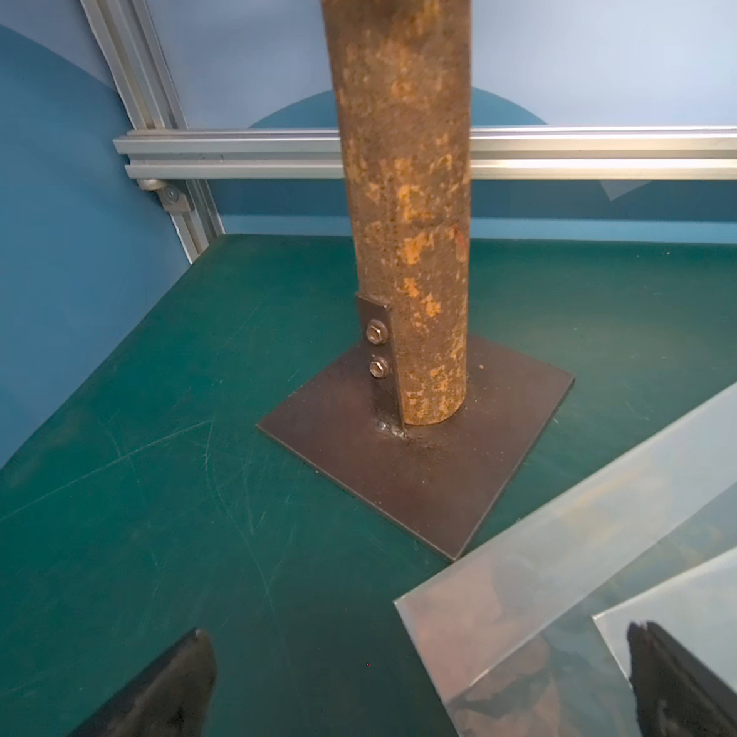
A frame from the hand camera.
Query: As seen in this image, should the gripper go up or down to move away from the bolted bracket at (379,350)?
Result: Down.
Query: Given the location of the bolted bracket at (379,350), what camera-frame translation (left/right, up/down, forward/back) would bring the square plate at (415,480) to it?
Result: Left: 0.017 metres; up: 0.061 metres; back: 0.012 metres.
